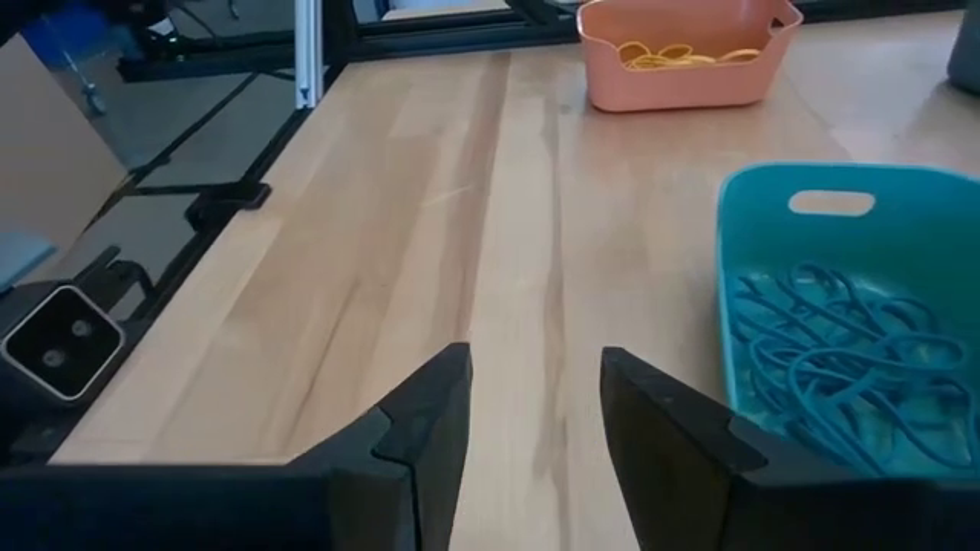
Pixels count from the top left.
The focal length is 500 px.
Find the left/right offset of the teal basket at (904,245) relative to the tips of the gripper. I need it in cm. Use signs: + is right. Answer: 16.7
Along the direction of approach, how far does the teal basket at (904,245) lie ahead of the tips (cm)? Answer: 10.8
